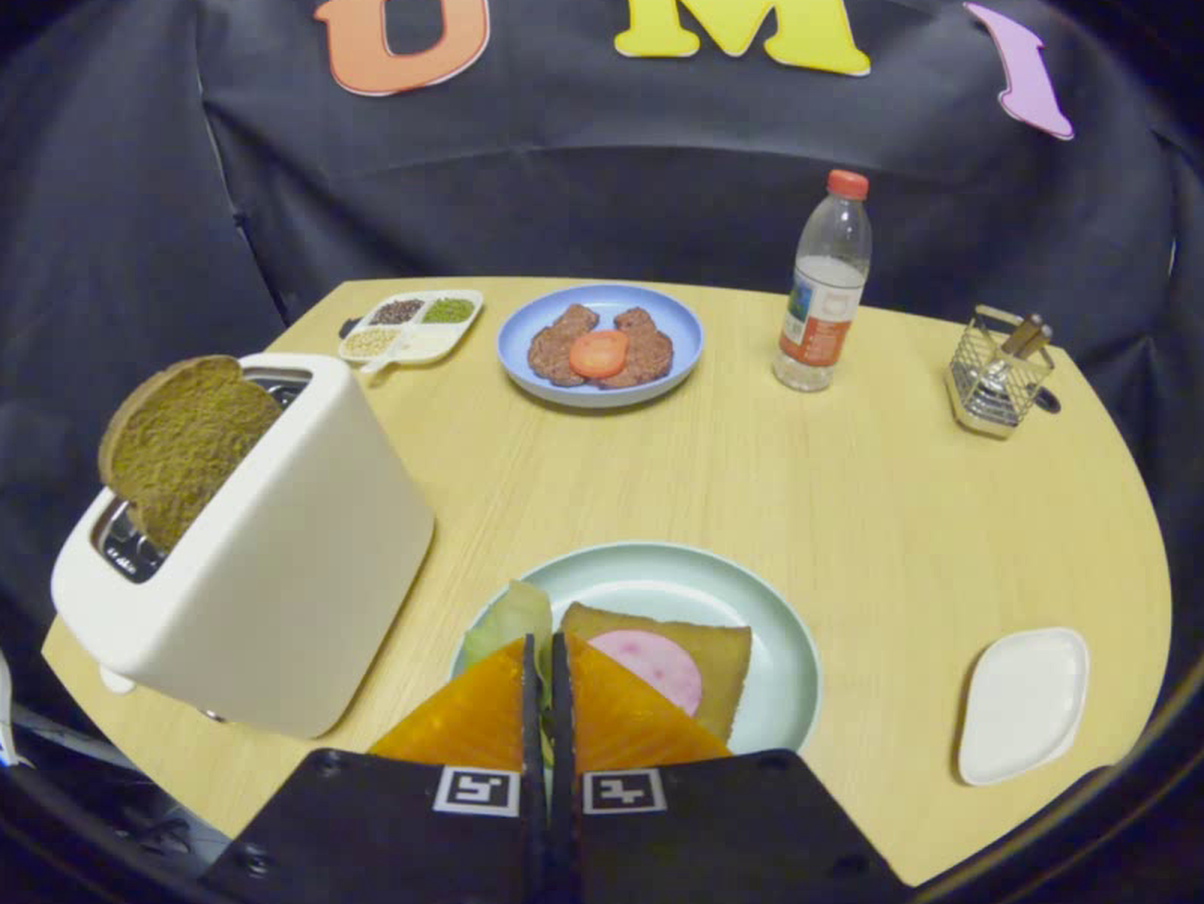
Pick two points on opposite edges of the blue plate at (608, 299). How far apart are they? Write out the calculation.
Real span ≈ 21.5 cm
Edge pixels: (497, 346), (703, 346)
Apparent span = 703 − 497 = 206 px
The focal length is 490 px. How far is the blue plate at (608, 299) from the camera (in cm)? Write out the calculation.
Depth = focal length × real span ÷ apparent span = 490 × 21.5 ÷ 206 = 51.1 cm
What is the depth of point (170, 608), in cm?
12.5
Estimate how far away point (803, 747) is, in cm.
17.7
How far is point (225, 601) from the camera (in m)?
0.15
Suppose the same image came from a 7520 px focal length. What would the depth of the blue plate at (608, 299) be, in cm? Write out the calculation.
Depth = focal length × real span ÷ apparent span = 7520 × 21.5 ÷ 206 = 784.9 cm
